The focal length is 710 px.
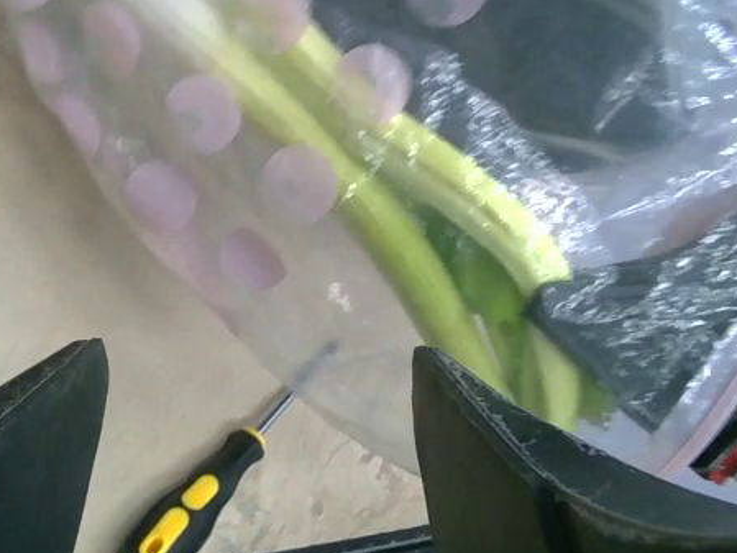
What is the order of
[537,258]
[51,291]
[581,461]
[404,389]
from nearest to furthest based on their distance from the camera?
[581,461], [537,258], [404,389], [51,291]

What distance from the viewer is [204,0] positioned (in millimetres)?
219

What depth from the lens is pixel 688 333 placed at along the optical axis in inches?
9.70

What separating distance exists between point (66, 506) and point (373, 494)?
43.4 cm

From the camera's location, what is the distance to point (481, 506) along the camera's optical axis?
0.10 m

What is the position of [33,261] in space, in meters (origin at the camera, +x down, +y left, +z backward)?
(-0.006, 0.145, -0.292)

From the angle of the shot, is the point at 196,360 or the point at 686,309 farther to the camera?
the point at 196,360

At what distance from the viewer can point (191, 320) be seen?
1.216ft

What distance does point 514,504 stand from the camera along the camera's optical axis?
0.08 meters

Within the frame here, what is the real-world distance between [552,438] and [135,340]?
0.28m

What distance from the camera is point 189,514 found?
34.4 cm

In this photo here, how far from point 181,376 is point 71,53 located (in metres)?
0.18

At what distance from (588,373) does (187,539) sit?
0.676ft

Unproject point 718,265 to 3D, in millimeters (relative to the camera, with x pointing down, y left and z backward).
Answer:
(-4, -115, -247)

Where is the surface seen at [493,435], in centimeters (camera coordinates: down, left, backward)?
(2.1, -1.6, -9.6)

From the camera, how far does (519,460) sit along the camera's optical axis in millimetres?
88

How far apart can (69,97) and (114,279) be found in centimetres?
10.4

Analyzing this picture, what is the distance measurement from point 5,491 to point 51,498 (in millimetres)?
19

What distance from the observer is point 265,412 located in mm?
424

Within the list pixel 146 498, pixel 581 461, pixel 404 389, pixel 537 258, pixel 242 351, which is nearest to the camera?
pixel 581 461

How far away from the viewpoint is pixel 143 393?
34.8 cm

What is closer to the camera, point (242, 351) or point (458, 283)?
point (458, 283)

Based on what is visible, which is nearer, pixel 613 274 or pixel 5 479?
pixel 5 479
